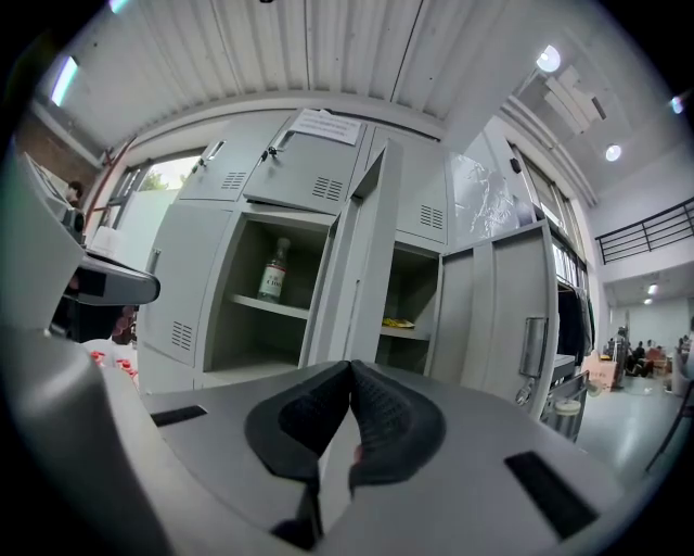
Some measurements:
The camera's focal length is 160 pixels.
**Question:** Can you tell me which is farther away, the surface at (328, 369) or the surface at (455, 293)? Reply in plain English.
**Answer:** The surface at (455, 293) is farther.

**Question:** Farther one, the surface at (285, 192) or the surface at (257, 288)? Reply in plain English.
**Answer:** Farther: the surface at (257, 288)

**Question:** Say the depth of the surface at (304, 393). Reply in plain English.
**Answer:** 64 mm, roughly.

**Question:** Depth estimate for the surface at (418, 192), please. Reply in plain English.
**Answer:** Maybe 425 mm.

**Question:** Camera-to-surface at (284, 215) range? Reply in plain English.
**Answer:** Around 375 mm.

